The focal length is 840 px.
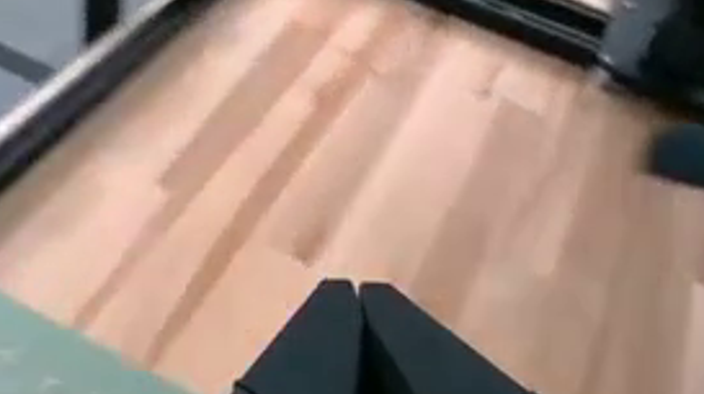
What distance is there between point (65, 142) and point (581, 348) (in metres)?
0.35

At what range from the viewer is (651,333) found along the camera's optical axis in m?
0.53

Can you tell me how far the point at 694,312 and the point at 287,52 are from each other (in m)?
0.34

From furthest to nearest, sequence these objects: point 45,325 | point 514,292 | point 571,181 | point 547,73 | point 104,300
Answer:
point 547,73
point 571,181
point 514,292
point 104,300
point 45,325

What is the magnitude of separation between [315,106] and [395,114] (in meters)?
0.06

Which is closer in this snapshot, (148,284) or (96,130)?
(148,284)

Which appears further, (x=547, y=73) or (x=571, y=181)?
(x=547, y=73)

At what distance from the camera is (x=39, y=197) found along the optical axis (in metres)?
0.49

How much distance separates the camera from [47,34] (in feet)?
6.47

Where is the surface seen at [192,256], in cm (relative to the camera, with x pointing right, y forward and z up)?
(-9.6, 49.2, -3.5)

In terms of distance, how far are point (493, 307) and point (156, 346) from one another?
205 mm

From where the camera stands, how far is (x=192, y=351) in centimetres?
44.6

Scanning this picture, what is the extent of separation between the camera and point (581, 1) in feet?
2.58

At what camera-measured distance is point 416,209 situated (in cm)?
56.1

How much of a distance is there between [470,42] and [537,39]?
2.44 inches

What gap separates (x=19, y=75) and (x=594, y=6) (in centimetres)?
145.1

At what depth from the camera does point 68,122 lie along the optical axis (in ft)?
1.76

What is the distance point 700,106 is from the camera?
701mm

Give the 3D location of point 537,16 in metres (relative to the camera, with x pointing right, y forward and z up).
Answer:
(0.163, 0.750, 0.160)

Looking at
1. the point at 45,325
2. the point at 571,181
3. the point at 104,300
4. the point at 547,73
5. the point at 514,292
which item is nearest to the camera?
the point at 45,325

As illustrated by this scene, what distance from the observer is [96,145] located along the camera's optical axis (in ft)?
1.76

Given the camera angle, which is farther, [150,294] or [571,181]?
[571,181]

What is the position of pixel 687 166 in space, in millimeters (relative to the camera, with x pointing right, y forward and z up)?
(151, 390, 14)
